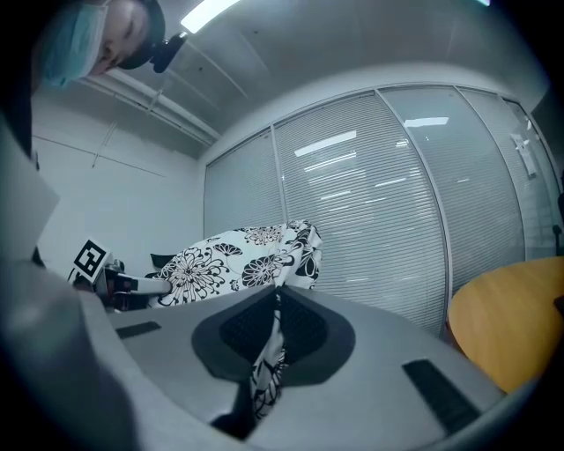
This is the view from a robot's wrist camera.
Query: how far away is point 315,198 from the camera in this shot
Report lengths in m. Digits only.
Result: 0.495
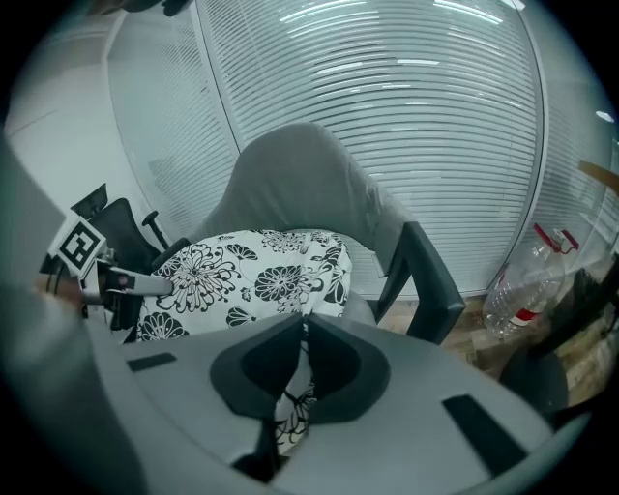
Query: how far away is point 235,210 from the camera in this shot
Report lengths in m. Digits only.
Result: 0.380
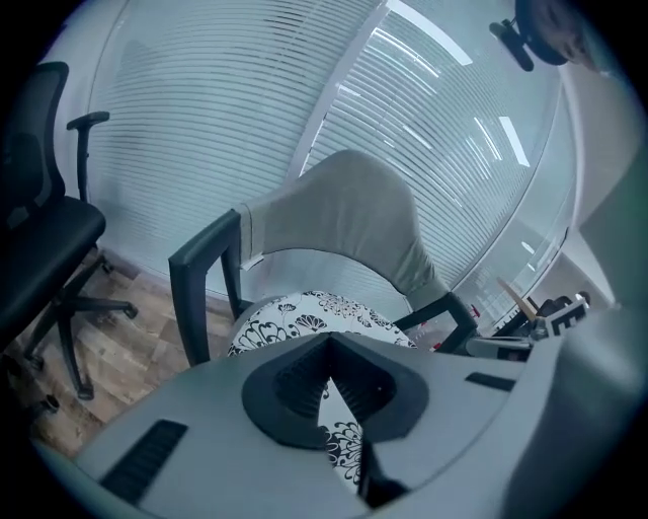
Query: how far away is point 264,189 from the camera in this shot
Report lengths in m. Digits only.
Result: 0.429
